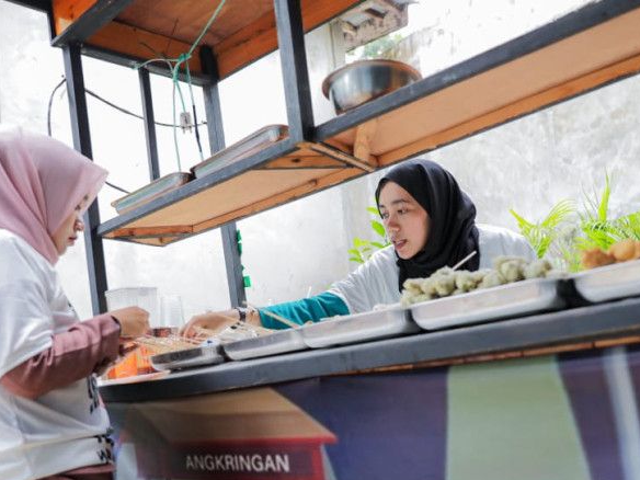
<question>What would the stainless steel bowl measure tip to tip? Give it in feet.</question>
<answer>0.8 ft.</answer>
